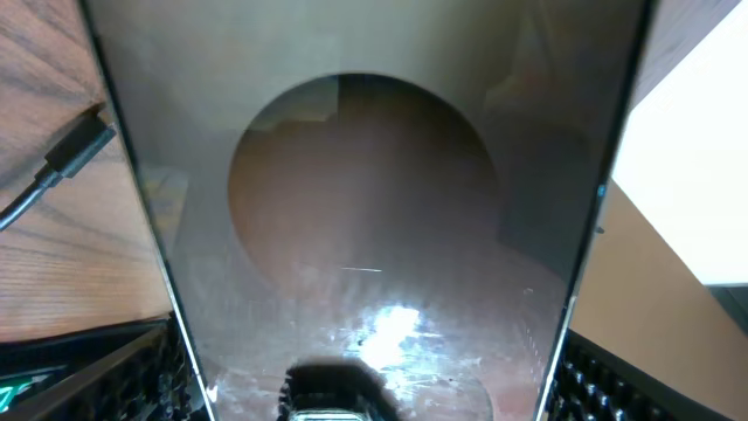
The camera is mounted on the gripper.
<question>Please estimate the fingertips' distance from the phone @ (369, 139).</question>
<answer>~59 millimetres</answer>
